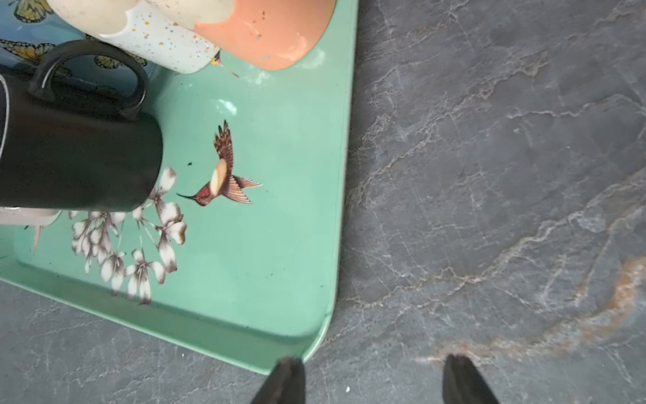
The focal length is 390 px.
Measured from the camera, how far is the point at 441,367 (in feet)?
0.619

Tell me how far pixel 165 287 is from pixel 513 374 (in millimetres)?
245

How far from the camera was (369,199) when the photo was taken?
21.7 centimetres

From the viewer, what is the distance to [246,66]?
0.279m

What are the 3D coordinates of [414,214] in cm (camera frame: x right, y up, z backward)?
(4.9, -0.6, -20.1)

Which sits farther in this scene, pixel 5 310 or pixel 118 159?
pixel 5 310

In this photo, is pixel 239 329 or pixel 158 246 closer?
pixel 239 329

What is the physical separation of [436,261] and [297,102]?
0.127 meters

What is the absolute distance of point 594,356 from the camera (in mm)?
151

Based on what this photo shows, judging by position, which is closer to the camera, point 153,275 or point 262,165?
point 262,165

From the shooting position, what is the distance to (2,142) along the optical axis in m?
0.255

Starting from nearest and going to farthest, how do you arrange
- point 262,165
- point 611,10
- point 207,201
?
point 611,10, point 262,165, point 207,201

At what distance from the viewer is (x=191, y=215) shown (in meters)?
0.301

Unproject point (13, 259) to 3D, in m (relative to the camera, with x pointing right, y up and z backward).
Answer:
(-0.323, -0.052, -0.467)

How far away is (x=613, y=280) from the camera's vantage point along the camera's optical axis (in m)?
0.147

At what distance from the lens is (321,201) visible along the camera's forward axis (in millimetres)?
232

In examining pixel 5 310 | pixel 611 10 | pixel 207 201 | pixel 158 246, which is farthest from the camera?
pixel 5 310

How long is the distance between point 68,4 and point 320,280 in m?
0.213

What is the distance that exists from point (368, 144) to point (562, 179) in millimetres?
102

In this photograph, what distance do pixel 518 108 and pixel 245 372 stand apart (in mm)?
219

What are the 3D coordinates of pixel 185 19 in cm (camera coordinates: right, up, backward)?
(-7.1, 9.0, -20.6)

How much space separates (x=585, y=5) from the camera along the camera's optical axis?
15.5cm

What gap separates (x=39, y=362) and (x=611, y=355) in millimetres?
472
